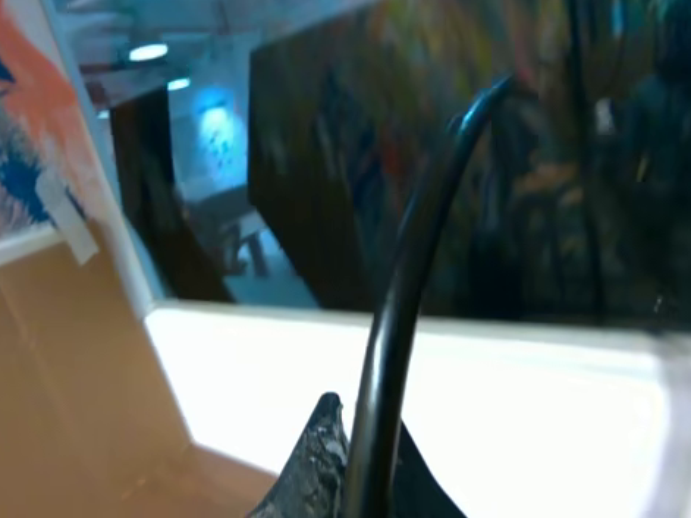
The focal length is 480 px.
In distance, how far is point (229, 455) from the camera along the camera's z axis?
44.10 inches

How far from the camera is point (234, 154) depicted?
0.966 metres

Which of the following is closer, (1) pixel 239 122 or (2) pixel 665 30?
(2) pixel 665 30

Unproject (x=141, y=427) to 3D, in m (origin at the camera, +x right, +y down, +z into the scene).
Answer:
(-0.475, 0.393, 1.106)

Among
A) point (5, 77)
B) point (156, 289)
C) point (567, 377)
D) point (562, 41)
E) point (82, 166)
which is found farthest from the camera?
point (156, 289)

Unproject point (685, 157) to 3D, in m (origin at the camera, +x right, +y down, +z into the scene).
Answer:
(0.502, -0.149, 0.694)

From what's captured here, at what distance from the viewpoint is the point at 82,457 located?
100.4 centimetres

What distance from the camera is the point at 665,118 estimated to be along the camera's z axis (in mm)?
692

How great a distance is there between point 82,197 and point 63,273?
168mm

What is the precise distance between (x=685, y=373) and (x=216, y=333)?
0.781m

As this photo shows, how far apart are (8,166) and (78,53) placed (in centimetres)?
26.3

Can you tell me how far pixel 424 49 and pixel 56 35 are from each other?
0.733 meters

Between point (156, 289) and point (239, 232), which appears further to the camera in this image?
point (156, 289)

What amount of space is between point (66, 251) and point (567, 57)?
1019 millimetres

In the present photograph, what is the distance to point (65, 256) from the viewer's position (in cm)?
100.6

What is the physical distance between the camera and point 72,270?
1019mm

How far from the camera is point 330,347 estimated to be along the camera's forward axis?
78.7cm

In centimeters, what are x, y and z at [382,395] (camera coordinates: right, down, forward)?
(0.5, 1.9, 6.7)

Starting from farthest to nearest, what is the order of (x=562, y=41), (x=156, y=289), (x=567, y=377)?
(x=156, y=289) → (x=562, y=41) → (x=567, y=377)

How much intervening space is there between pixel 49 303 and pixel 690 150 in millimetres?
1184

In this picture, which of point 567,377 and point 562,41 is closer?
point 567,377

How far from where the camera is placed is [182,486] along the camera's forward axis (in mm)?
1065

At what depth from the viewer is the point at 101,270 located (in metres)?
1.065
